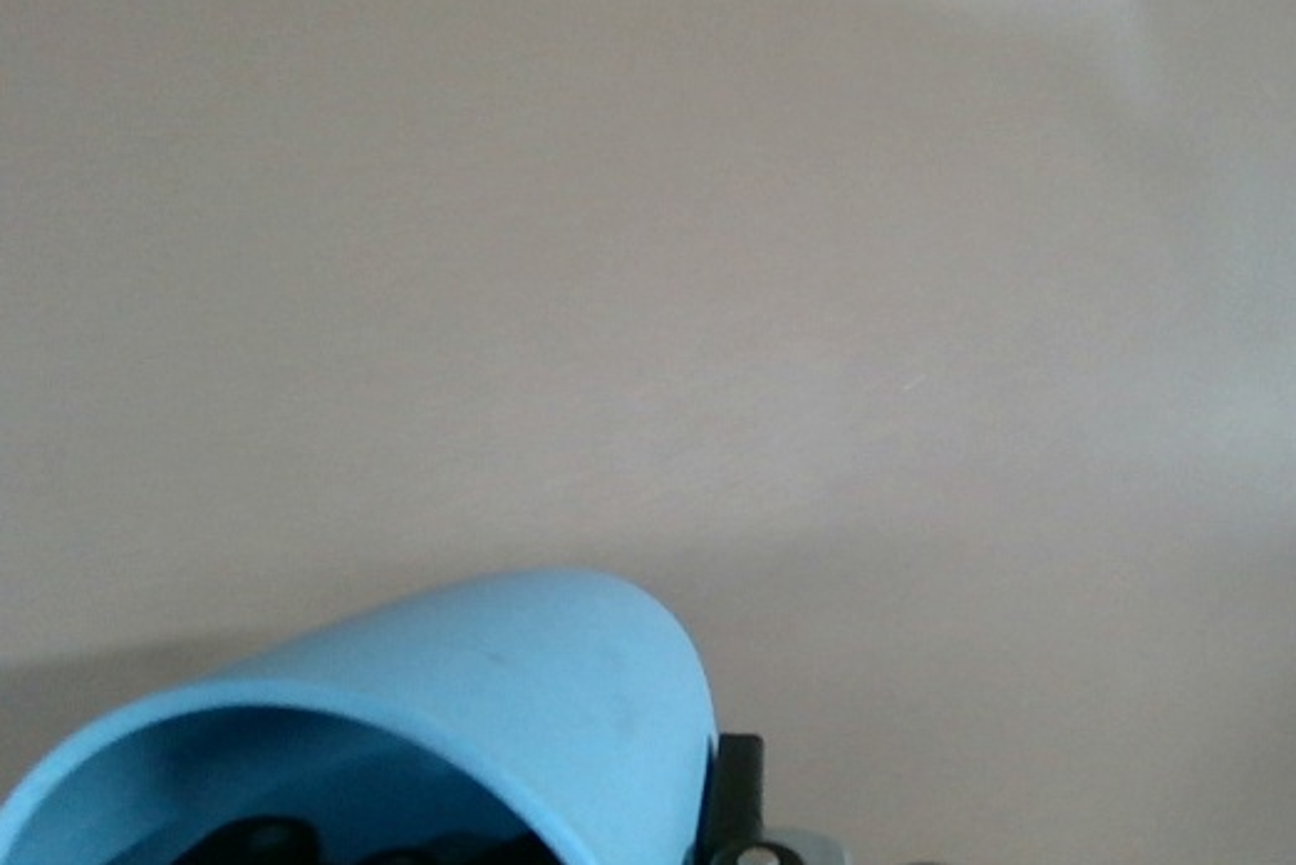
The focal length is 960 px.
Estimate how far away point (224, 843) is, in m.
0.110
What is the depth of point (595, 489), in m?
0.311
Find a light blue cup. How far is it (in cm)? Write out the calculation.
Position in the image: (491, 707)
Endpoints: (25, 779), (698, 818)
Apparent size = √((698 − 25)² + (818 − 779)²) = 674 px
Actual size ≈ 7.8 cm
Depth = focal length × actual size ÷ apparent size = 960 × 7.8 ÷ 674 = 11.1 cm
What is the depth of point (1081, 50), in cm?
47.2
